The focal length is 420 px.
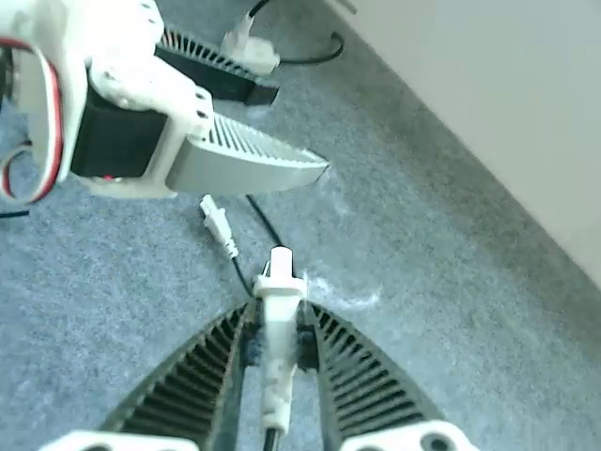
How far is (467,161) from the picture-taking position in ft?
1.594

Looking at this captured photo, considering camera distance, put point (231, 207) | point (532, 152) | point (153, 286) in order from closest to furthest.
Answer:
1. point (153, 286)
2. point (231, 207)
3. point (532, 152)

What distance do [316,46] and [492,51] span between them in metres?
0.185

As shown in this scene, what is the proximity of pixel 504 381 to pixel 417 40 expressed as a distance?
381 mm

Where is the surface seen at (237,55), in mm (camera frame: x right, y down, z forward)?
(-68, -155, 388)

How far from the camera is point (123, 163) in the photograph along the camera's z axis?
11.7cm

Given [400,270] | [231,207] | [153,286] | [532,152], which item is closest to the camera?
[153,286]

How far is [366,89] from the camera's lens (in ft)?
1.474

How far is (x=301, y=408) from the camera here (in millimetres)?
324

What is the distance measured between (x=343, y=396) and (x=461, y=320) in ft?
1.181

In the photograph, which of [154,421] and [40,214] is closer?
[154,421]

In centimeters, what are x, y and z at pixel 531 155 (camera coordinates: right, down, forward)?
(25.3, -8.2, 49.3)

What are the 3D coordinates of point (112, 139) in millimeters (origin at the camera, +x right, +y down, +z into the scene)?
(-52, -23, 111)

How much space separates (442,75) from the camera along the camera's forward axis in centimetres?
49.9

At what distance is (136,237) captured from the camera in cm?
30.6

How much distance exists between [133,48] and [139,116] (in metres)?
0.025

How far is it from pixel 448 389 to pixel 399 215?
0.166m

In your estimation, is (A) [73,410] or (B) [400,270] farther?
(B) [400,270]

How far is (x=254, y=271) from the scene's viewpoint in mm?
337

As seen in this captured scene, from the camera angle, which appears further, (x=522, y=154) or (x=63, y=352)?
(x=522, y=154)

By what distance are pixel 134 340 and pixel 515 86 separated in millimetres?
440

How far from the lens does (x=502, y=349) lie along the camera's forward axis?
0.429 m

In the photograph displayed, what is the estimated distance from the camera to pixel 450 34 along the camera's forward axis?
464mm
